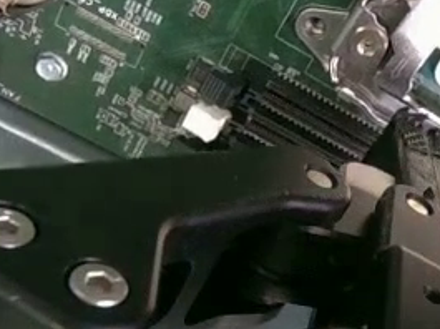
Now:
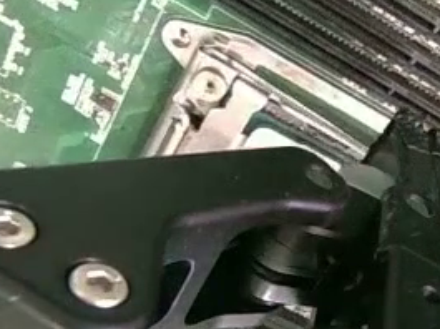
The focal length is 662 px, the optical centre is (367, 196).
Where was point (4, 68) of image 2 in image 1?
out of view
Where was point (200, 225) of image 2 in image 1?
on the gripper
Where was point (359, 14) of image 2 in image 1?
out of view
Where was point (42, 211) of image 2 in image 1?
on the gripper
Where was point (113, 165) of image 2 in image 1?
on the gripper
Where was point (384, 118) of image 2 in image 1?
out of view
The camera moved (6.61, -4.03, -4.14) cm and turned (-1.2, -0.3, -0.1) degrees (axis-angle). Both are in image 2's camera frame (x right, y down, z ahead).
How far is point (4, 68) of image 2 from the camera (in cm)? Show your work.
Same point in image 1: out of view, so can't triangulate
Depth ≈ 18.0 cm
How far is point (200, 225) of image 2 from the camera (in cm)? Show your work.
Same point in image 1: it moves with the camera, so can't triangulate
Depth ≈ 8.8 cm
